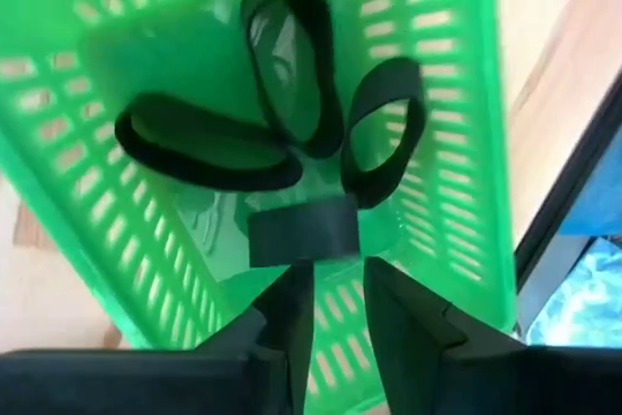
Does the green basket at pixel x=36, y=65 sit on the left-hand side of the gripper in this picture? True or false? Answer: true
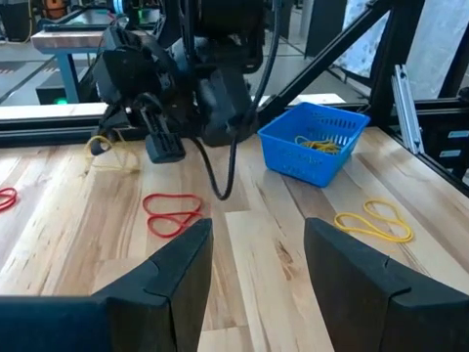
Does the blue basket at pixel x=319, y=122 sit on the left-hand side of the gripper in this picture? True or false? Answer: false
